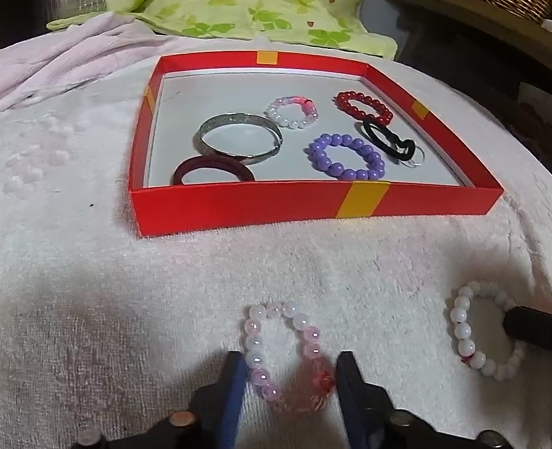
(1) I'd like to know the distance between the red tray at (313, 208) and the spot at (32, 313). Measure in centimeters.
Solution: ~16.3 centimeters
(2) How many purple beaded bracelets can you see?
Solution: Just one
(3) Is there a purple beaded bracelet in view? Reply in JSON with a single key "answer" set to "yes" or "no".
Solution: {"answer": "yes"}
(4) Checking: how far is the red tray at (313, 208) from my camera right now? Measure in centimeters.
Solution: ~17.5 centimeters
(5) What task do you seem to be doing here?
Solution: Putting bracelets into a tray
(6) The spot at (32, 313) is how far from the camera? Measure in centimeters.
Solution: ~11.8 centimeters
